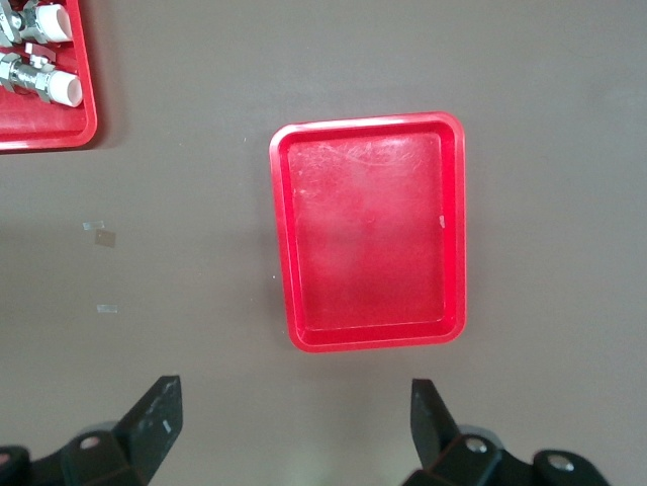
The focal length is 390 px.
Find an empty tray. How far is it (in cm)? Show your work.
Pixel: (375, 232)
Endpoints: (364, 119), (384, 346)
Apparent size = sqrt((384 - 364)**2 + (346 - 119)**2) = 228 px
True size ~ 33.2 cm
Distance from the camera = focal length * true size / apparent size = 390 * 33.2 / 228 = 56.8 cm
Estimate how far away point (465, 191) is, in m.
0.567
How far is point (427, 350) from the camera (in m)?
0.619
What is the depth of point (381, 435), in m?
0.651
